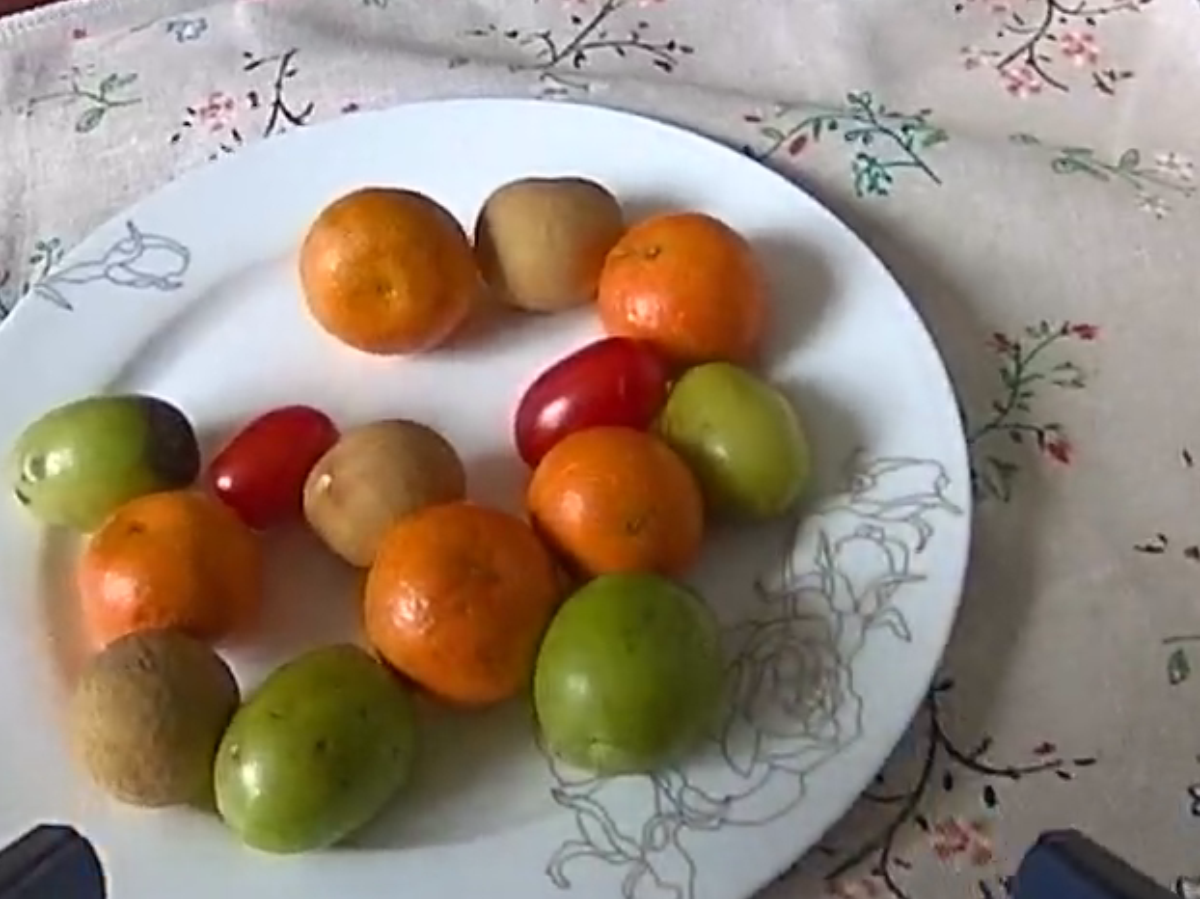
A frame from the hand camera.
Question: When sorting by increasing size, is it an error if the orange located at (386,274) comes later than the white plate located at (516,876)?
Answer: yes

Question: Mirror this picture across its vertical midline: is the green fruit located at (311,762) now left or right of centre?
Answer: right

